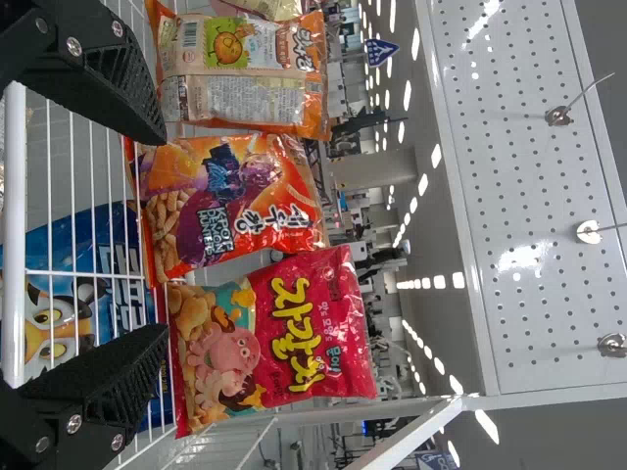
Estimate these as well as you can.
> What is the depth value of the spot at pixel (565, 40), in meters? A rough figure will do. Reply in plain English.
The spot at pixel (565, 40) sits 0.48 meters from the camera.
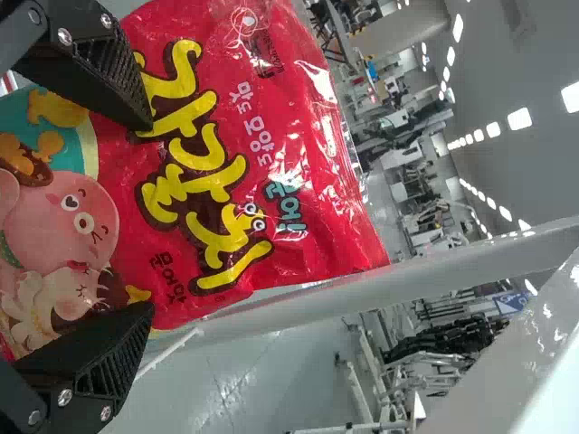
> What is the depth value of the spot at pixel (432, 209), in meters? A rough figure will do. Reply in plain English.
The spot at pixel (432, 209) sits 6.11 meters from the camera.
